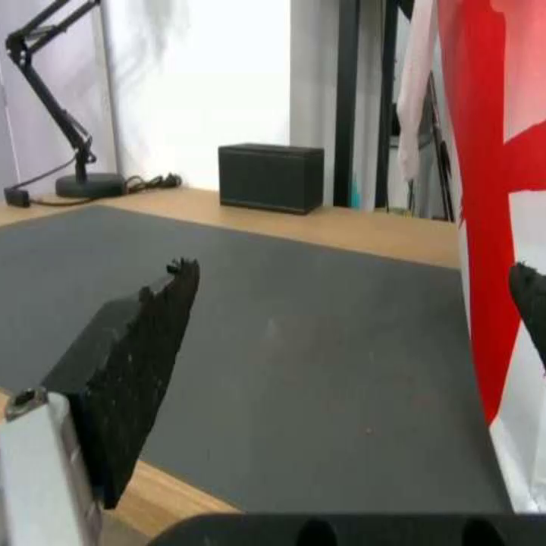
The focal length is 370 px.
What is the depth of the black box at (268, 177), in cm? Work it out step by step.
Actual size ≈ 22.5 cm
Edges: (218, 175), (323, 181)
Size in the image = √((323 - 218)² + (181 - 175)²) = 105 px
Depth = focal length · actual size / size in the image = 370 · 22.5 / 105 = 79.3 cm
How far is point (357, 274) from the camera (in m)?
0.498
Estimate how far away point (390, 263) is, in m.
0.542
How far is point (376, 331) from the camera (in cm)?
37.6
